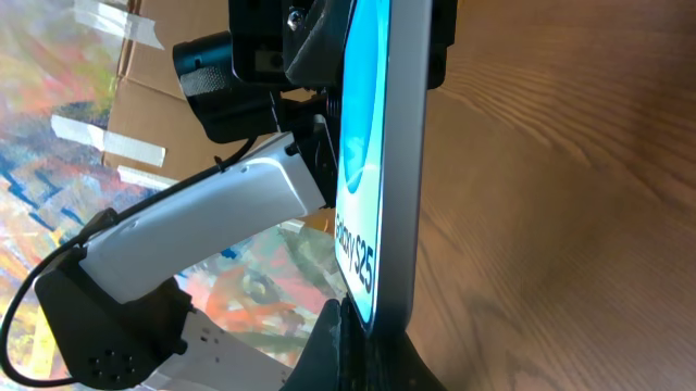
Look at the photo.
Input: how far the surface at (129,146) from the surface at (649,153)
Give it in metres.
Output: 0.916 metres.
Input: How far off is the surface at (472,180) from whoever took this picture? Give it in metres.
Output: 0.535 metres.
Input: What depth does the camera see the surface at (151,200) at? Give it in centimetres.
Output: 26.6 centimetres.
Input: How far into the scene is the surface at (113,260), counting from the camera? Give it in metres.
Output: 0.256 metres.
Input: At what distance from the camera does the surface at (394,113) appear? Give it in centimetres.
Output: 6.1 centimetres.
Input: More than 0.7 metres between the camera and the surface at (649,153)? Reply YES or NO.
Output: NO.
